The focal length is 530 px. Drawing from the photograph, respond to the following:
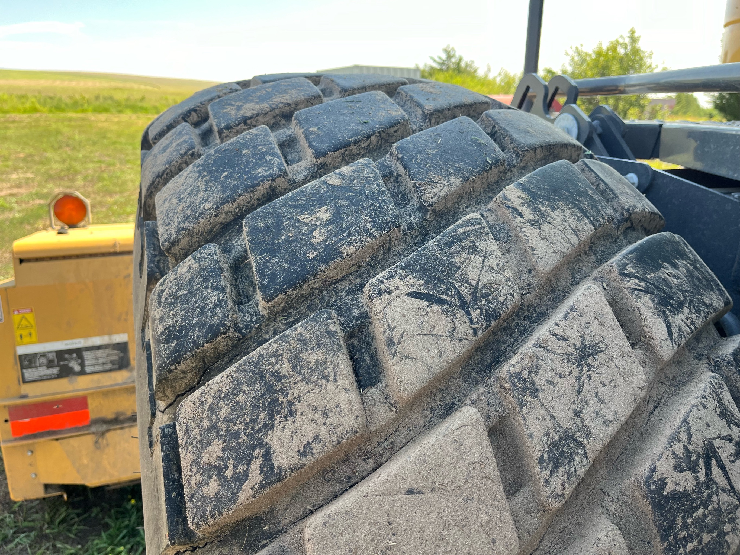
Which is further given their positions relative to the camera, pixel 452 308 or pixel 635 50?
pixel 635 50

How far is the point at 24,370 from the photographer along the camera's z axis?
176 cm

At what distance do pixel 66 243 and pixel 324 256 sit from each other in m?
1.36

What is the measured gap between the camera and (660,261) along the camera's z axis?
80 centimetres

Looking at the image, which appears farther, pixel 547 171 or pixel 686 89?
pixel 686 89

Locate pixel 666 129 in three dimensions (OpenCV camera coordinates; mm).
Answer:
(733, -365, 1319)

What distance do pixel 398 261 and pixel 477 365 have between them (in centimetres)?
19

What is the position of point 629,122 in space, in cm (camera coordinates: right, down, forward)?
(72, -43, 147)

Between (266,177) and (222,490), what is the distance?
0.50 meters

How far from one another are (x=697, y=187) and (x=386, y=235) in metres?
0.66

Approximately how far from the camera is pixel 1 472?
2.24 metres

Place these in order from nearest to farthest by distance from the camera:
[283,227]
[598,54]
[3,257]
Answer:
[283,227] → [3,257] → [598,54]

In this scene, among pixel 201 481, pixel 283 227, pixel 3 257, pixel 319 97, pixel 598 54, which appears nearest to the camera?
pixel 201 481

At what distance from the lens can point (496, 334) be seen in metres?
0.72

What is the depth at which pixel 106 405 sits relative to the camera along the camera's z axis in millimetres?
1852

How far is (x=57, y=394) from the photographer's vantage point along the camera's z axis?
1790 millimetres

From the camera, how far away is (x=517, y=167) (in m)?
0.93

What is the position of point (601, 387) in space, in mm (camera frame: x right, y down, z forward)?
(292, 138, 673)

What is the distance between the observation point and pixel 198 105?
52.2 inches

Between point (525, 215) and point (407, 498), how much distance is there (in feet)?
1.40

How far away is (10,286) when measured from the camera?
169cm

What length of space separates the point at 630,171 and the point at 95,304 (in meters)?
1.63
